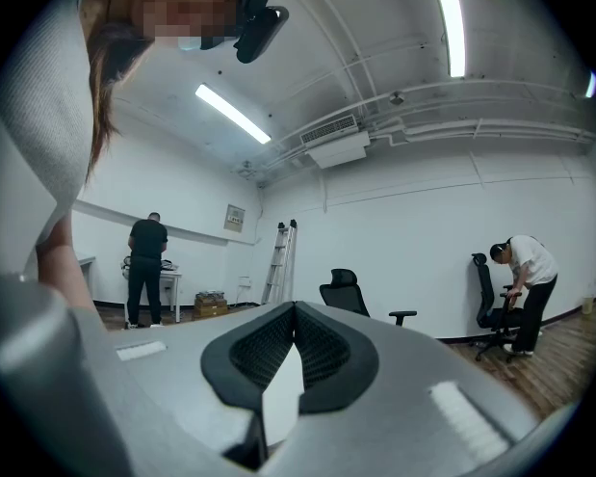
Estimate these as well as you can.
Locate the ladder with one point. 281,260
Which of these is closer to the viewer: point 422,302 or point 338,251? Point 422,302
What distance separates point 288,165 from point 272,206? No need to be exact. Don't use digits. Ninety-seven centimetres
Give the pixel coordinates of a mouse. Can't see any mouse
